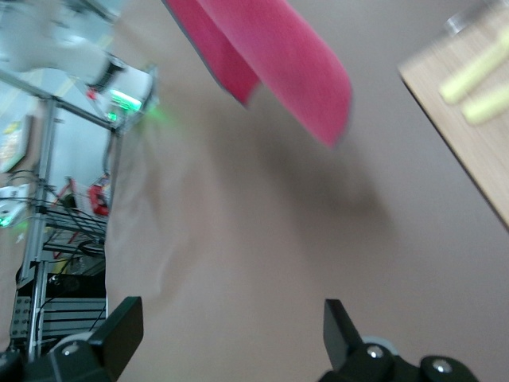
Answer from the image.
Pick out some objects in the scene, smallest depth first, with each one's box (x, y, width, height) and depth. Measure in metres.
pink cloth: [163, 0, 188, 146], 0.301 m
wooden board: [399, 8, 110, 218], 0.410 m
pale yellow stick: [462, 84, 47, 40], 0.416 m
pale yellow stick: [440, 28, 69, 76], 0.439 m

